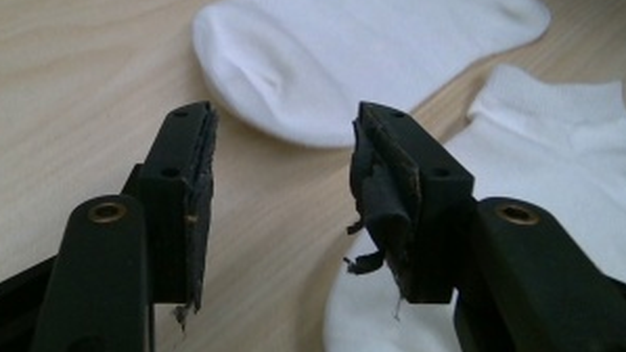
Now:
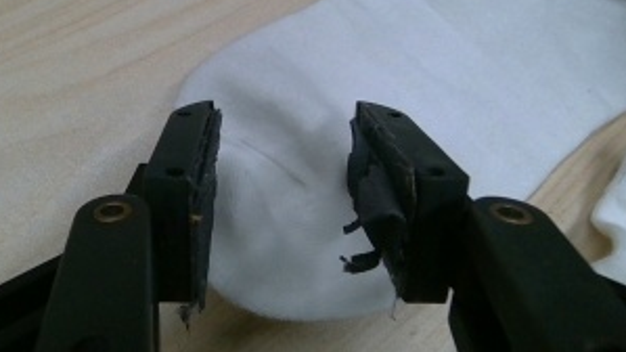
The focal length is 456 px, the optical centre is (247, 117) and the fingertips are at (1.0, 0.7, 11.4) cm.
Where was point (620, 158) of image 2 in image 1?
[485, 76]
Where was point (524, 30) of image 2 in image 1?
[426, 0]
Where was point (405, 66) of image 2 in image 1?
[344, 18]
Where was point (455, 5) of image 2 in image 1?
out of view
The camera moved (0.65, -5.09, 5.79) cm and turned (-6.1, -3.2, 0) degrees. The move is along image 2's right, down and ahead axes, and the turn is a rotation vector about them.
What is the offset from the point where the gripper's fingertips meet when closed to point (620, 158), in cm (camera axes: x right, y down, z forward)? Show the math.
Match in image 1: (485, 76)
Lens distortion: small
Without the rotation = (485, 76) rotated by (6.1, 3.2, 0) degrees = (523, 24)
Disparity in y = 24 - 158 = -134 px
Pixels from centre = 24 - 117 = -93 px
Depth = (focal length * move down - pixels from centre * move ahead) / disparity = (456 * (-5.09) - (-93) * 5.79) / (-134) = (-2321.04 - (-538.47)) / (-134) = -1782.57 / (-134) = 13.3 cm
Right of the camera = (x - centre x) * depth / focal length = (620 - 247) * 13.3 / 456 = 10.9 cm
Down from the camera = (y - centre y) * depth / focal length = (158 - 117) * 13.3 / 456 = 1.2 cm
Offset = (right, down, depth) - fingertips = (10.9, 1.2, 13.3) - (1.0, 0.7, 11.4) = (9.9, 0.5, 1.9) cm
Is that point where the fingertips would close? no
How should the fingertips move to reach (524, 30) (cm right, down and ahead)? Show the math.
Match in image 1: (426, 0)
Lens distortion: small
Without the rotation = (426, 0) rotated by (6.1, 3.2, 0) degrees = (463, -57)
Disparity in y = -57 - 30 = -87 px
Pixels from centre = -57 - 117 = -174 px
Depth = (focal length * move down - pixels from centre * move ahead) / disparity = (456 * (-5.09) - (-174) * 5.79) / (-87) = (-2321.04 - (-1007.46)) / (-87) = -1313.58 / (-87) = 15.1 cm
Right of the camera = (x - centre x) * depth / focal length = (524 - 247) * 15.1 / 456 = 9.2 cm
Down from the camera = (y - centre y) * depth / focal length = (30 - 117) * 15.1 / 456 = -2.9 cm
Offset = (right, down, depth) - fingertips = (9.2, -2.9, 15.1) - (1.0, 0.7, 11.4) = (8.2, -3.6, 3.7) cm
Is that point where the fingertips would close? no
